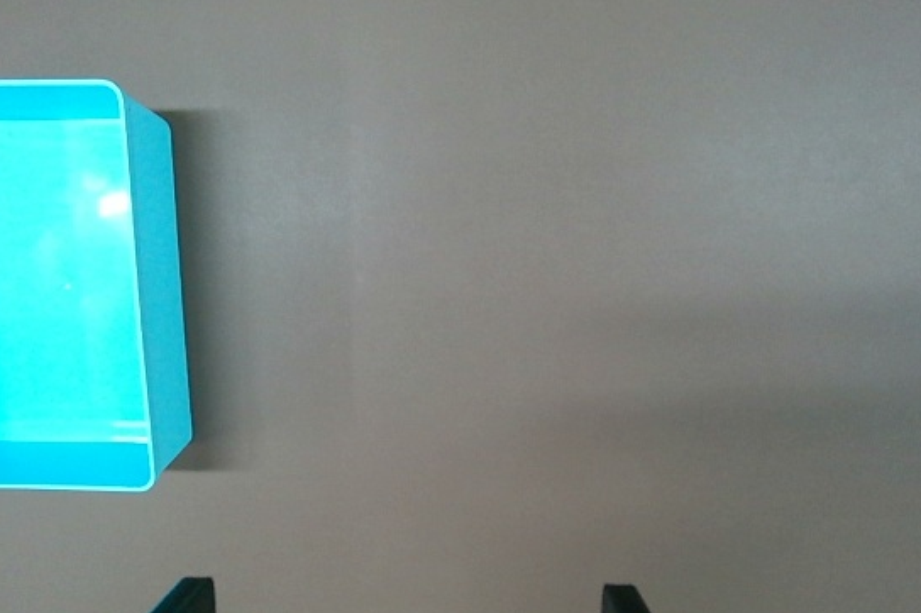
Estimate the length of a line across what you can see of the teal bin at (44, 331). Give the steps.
Real size ≈ 32.6 cm
Edges: (47, 82), (47, 488)
Apparent size = 488 - 82 = 406 px
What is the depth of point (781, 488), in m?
0.632
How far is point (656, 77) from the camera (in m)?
0.565
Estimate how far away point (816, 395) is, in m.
0.614
